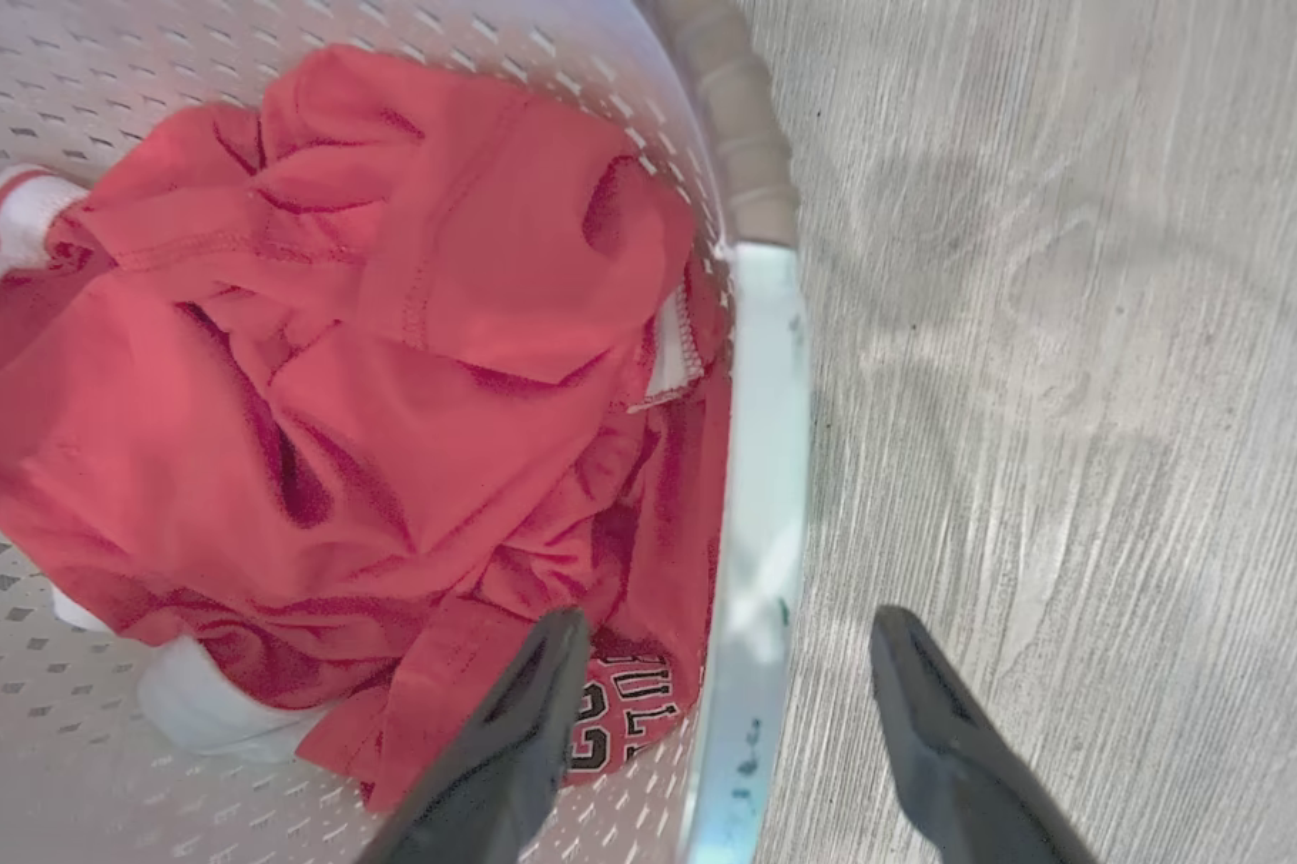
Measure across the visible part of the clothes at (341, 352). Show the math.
Real size ≈ 21.6 cm
Endpoints: (297, 754), (375, 53)
Size in the image = sqrt((375 - 297)^2 + (754 - 53)^2) = 705 px
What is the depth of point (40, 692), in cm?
22.9
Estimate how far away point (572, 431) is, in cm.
18.9
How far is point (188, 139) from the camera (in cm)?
19.1
